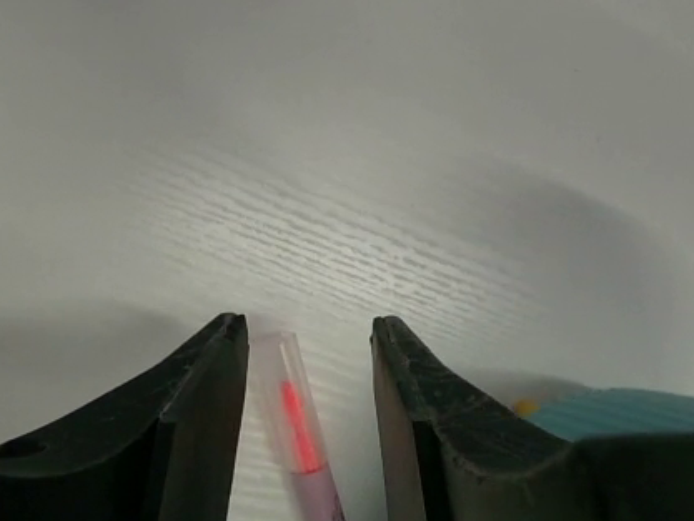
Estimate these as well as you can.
**Question:** Camera distance of the point at (410, 505)?
**Answer:** Approximately 8.2 cm

**Question:** Depth of the point at (74, 205) from the viewer?
**Answer:** Approximately 16.9 cm

**Question:** What distance is the point at (540, 180) from the camera at?
**Answer:** Approximately 22.5 cm

**Question:** How far from the camera would you say the point at (498, 79) is?
**Answer:** Approximately 21.9 cm

**Question:** I'm wondering how far the point at (410, 505) is from the point at (385, 167).
**Answer:** Approximately 13.5 cm

